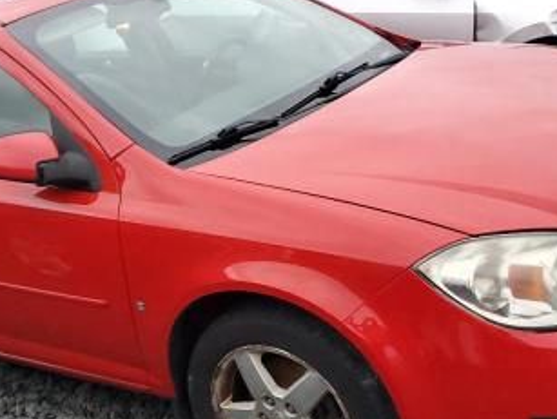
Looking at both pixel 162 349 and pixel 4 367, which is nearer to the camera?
pixel 162 349

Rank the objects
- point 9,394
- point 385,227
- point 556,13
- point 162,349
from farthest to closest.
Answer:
point 556,13, point 9,394, point 162,349, point 385,227

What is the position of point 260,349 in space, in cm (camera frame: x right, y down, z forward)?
(-5, 38, 269)

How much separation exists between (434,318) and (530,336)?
0.74 ft

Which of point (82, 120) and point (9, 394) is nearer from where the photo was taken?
point (82, 120)

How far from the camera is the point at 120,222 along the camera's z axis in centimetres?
283

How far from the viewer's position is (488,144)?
2757 mm

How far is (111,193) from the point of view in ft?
9.40

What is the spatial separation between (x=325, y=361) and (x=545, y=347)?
0.55 m

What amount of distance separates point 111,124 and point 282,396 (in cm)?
94

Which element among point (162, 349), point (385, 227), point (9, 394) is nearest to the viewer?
point (385, 227)

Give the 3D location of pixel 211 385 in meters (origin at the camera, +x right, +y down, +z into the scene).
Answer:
(-0.19, 0.51, 2.83)

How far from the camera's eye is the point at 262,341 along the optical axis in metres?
2.65

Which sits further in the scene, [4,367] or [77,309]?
[4,367]

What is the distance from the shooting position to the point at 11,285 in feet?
10.4

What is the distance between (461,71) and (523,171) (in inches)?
33.7

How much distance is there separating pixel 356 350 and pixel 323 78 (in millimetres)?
1175

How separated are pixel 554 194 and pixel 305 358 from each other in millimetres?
747

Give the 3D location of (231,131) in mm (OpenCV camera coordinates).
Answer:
(-143, -232, 2983)

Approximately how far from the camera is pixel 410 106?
3.08 m

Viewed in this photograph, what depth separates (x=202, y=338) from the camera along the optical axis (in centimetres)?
280

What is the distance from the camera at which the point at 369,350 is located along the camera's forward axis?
2472 mm

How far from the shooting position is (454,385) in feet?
7.96
